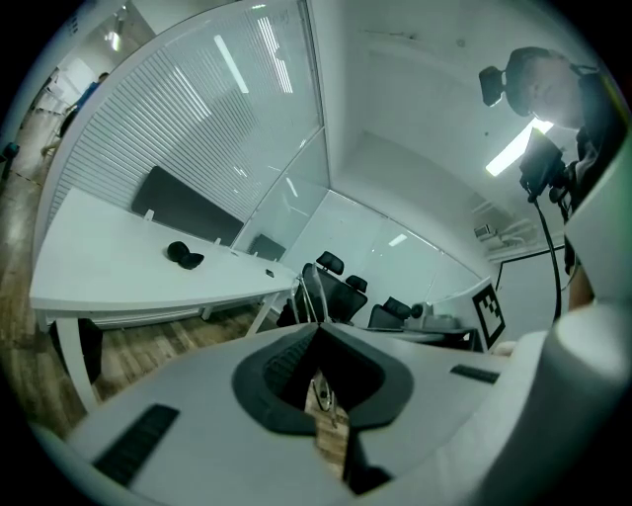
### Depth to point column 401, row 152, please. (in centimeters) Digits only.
225

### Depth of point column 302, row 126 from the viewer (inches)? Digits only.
42

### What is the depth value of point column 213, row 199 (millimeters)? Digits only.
771

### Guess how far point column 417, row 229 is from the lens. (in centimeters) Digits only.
212

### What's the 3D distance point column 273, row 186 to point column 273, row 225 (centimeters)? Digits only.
45

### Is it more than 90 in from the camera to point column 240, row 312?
no

